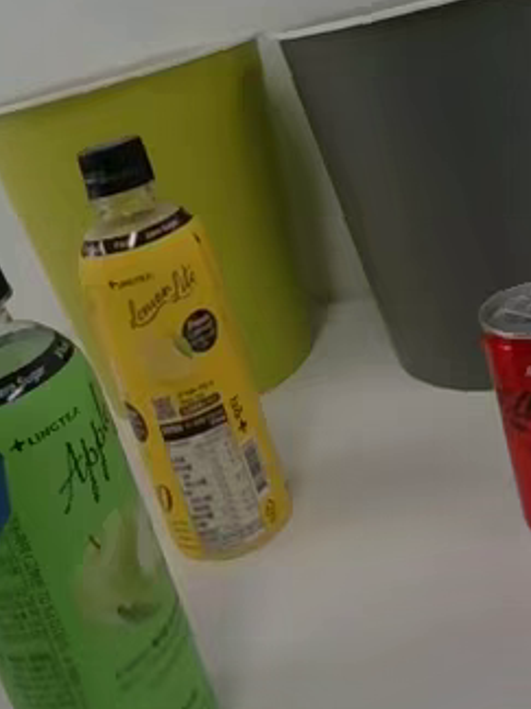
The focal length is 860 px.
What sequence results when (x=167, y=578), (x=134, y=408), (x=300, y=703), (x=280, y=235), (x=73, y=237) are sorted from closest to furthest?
(x=167, y=578), (x=300, y=703), (x=134, y=408), (x=73, y=237), (x=280, y=235)

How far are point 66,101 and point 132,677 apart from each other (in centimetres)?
31.1

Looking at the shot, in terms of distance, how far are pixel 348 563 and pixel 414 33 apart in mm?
256

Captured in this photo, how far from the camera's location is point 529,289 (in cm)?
36.6

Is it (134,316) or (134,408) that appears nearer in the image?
(134,316)

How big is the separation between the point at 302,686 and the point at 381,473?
0.456 ft

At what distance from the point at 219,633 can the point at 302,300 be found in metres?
0.287

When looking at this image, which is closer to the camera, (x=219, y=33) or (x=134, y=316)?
(x=134, y=316)

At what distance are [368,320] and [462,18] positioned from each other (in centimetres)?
29.3

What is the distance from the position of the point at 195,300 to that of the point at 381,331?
0.866 ft

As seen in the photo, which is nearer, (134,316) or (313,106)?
(134,316)

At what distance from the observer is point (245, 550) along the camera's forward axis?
441mm

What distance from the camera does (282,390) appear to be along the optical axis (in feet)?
1.946

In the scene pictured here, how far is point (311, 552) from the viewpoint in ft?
1.402

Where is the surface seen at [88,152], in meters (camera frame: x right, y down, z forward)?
(-0.080, -0.091, 0.383)

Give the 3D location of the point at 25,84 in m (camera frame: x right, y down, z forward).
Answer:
(-0.197, -0.220, 0.687)

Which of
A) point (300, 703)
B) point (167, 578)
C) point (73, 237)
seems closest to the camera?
point (167, 578)

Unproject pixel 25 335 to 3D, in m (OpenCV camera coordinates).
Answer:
(-0.076, -0.007, 0.280)

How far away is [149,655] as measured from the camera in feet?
1.014

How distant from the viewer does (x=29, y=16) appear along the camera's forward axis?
25.95 inches

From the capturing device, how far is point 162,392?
406 mm

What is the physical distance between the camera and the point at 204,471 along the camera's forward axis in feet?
1.385

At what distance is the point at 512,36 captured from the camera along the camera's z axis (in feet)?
1.327
